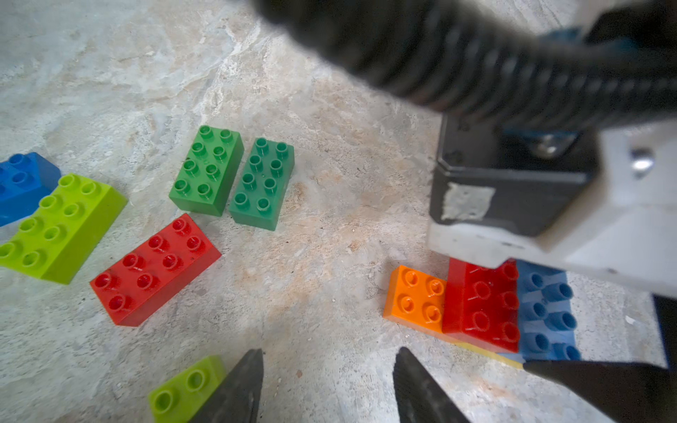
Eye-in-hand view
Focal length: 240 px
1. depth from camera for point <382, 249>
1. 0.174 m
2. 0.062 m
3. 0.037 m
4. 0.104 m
1. 0.174 m
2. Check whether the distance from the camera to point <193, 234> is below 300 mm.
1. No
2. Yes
2. Yes
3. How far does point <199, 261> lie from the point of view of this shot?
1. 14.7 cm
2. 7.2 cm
1. 14.7 cm
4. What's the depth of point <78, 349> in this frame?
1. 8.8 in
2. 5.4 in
2. 5.4 in
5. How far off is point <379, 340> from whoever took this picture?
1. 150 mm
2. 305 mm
1. 150 mm
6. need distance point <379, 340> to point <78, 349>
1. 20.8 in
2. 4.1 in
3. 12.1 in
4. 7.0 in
4. 7.0 in
